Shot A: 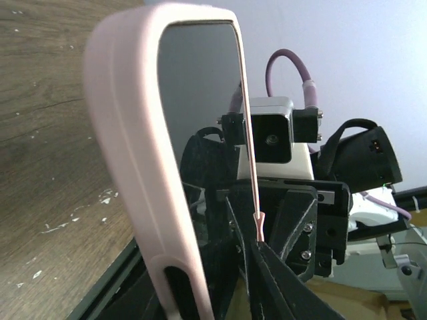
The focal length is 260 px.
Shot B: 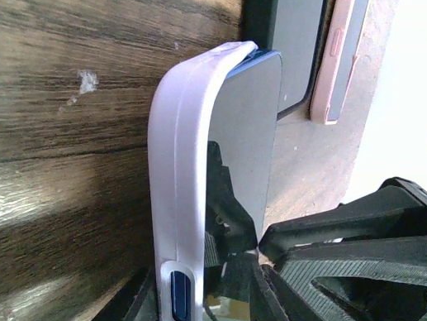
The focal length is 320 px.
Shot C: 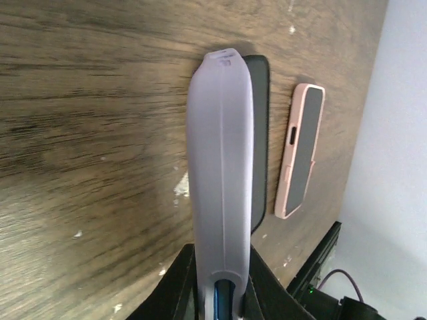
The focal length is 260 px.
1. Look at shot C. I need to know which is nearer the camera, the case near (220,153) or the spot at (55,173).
The nearer one is the case near (220,153).
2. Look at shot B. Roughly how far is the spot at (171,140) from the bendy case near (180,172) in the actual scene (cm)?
I'd say 0.7 centimetres.
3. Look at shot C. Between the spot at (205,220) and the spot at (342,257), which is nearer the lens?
Should be the spot at (205,220).
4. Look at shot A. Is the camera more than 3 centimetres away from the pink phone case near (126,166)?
yes
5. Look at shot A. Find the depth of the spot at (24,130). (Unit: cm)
Somewhere near 27.6 centimetres.
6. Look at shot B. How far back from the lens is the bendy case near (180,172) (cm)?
6.9 centimetres from the camera.
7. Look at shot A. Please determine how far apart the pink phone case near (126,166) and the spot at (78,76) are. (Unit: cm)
Somewhere around 38.0 centimetres.
